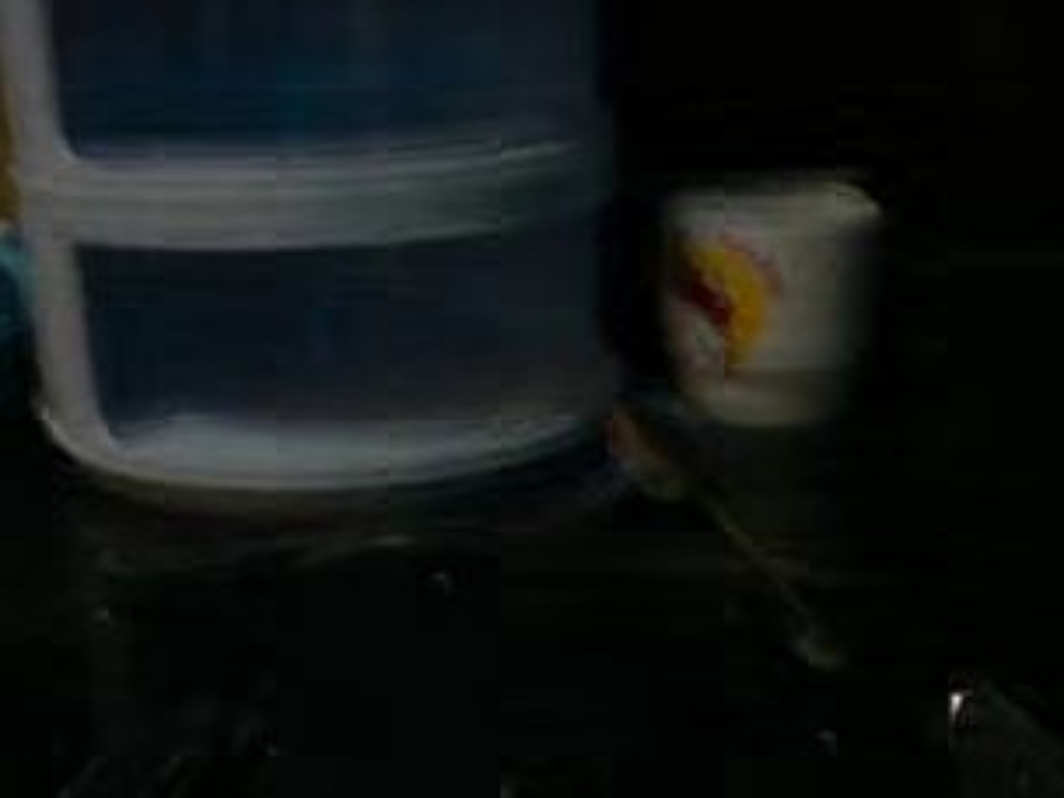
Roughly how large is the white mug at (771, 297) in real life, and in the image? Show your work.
True size ≈ 10.3 cm
Edges: (771, 183), (771, 425)
Size in pixels = 425 - 183 = 242 px
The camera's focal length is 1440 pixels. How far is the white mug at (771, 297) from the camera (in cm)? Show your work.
Distance from the camera = focal length × true size / size in pixels = 1440 × 10.3 / 242 = 61.3 cm
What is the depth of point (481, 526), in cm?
49.5
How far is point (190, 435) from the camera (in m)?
0.546
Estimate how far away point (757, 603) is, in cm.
42.8
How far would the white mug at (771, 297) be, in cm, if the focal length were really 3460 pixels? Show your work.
Distance from the camera = focal length × true size / size in pixels = 3460 × 10.3 / 242 = 147.3 cm
